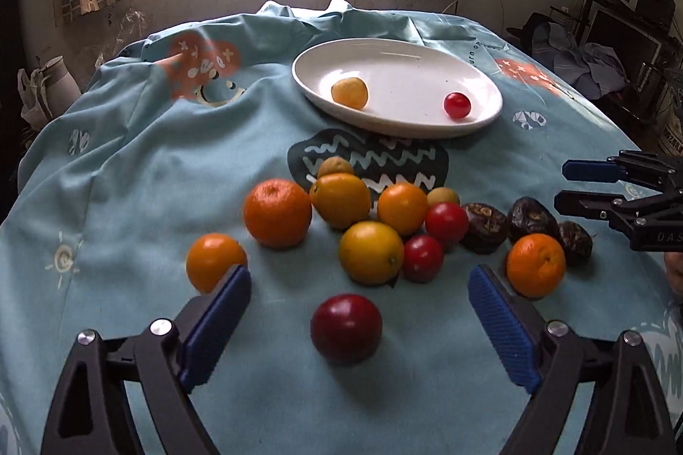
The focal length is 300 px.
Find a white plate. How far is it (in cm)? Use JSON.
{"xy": [408, 79], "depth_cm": 38.7}
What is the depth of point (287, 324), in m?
0.156
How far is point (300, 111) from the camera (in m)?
0.294
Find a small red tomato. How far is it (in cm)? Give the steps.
Pixel: (424, 256)
Opposite edges: (422, 283), (425, 235)
Size in pixels = √((425 - 422)² + (283 - 235)²) = 48 px
Physical size ≈ 3.0 cm
Depth = focal length × physical size / size in pixels = 300 × 3.0 / 48 = 18.8 cm
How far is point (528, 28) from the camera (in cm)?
103.8
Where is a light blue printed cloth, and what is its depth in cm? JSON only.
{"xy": [152, 162], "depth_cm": 22.3}
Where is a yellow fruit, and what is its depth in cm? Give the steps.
Pixel: (370, 248)
Opposite edges: (339, 253), (403, 253)
Size in pixels = 403 - 339 = 64 px
Physical size ≈ 3.7 cm
Depth = focal length × physical size / size in pixels = 300 × 3.7 / 64 = 17.3 cm
